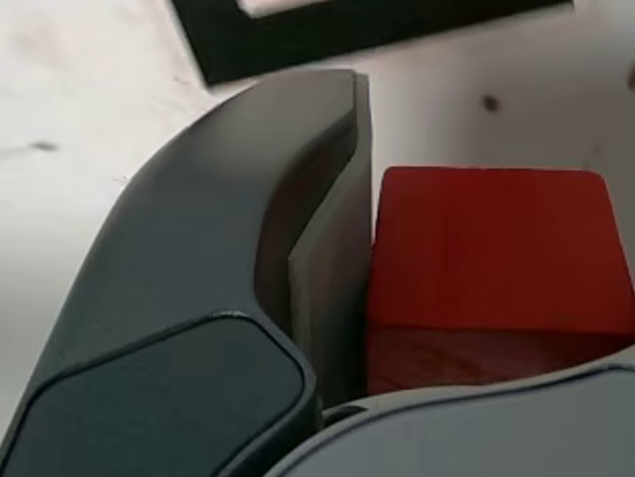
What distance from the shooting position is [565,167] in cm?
21.2

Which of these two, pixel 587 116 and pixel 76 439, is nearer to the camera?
pixel 76 439

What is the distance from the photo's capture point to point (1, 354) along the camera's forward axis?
0.923ft

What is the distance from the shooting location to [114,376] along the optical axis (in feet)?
0.239

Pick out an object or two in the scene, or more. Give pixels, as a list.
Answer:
- red cube [498, 268]

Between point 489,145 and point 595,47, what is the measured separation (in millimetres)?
37

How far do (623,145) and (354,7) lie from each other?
0.264 feet

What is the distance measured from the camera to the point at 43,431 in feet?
0.227

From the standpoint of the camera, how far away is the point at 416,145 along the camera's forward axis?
21.4 cm

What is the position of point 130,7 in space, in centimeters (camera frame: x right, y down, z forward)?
(-4.8, -5.9, 20.0)

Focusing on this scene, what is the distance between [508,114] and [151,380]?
0.507 ft

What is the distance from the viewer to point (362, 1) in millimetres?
191

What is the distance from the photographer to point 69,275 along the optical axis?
256 millimetres

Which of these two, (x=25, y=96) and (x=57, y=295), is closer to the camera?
(x=25, y=96)

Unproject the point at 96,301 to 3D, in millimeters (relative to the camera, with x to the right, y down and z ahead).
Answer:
(-22, 6, 80)

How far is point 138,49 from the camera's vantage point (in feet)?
0.677

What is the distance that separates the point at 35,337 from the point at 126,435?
0.222 metres

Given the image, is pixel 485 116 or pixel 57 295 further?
pixel 57 295
